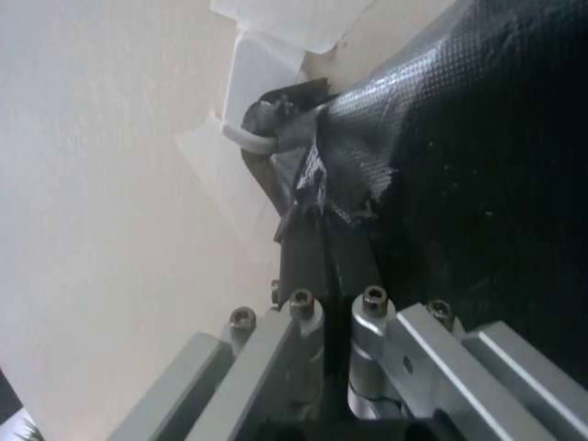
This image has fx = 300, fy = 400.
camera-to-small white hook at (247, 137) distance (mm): 131
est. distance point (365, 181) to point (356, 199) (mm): 7
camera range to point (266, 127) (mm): 132
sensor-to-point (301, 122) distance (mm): 132
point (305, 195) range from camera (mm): 134
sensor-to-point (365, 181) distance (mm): 124
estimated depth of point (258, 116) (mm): 132
